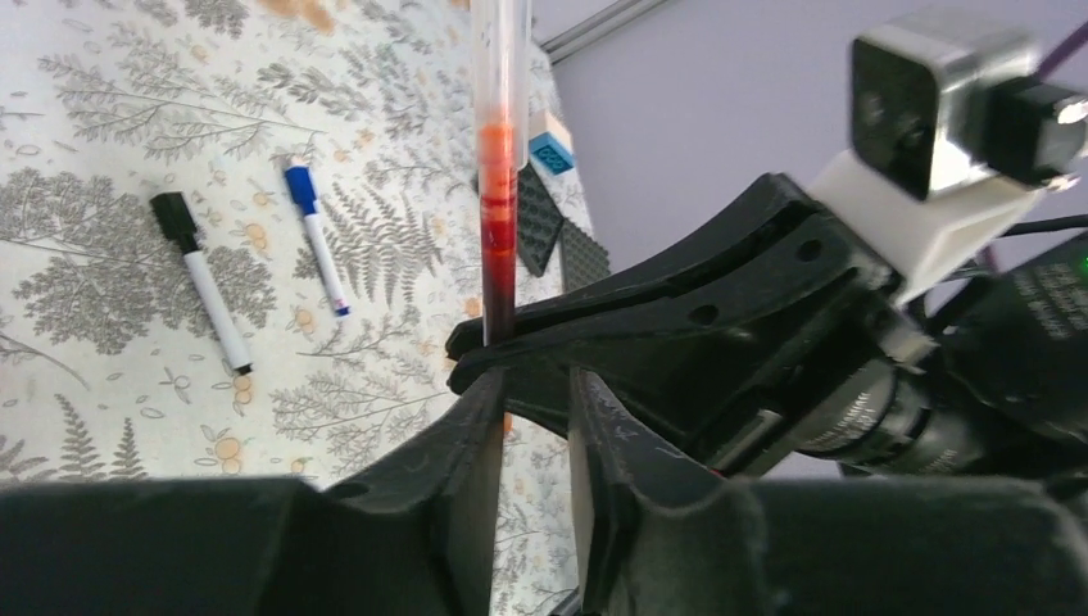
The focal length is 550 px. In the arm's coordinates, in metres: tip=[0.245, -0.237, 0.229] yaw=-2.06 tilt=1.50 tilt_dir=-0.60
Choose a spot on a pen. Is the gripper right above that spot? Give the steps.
Pen: pixel (168, 204)
Spot straight below the gripper: (142, 493)
Offset right in the image ≈ -0.045 m, after correcting for the viewing angle (in raw pixels, the point is right of the landing spot)
Offset up in the image ≈ 0.138 m
Image right, in the arm's axes = (cos(yaw), sin(yaw)) = (cos(-2.06), sin(-2.06)) = (-0.470, -0.883)
Image up, in the arm's axes = (-sin(yaw), cos(yaw)) = (0.883, -0.470)
Move = offset right × image right + offset up × image up = -0.045 × (-0.470, -0.883) + 0.138 × (0.883, -0.470) = (0.143, -0.025) m
New position = tip + move = (0.245, -0.237) + (0.143, -0.025) = (0.388, -0.262) m
Length of the move = √(0.143² + (-0.025)²) = 0.145 m
Lined up (within 0.02 m)? 0.145 ≥ 0.02, so no
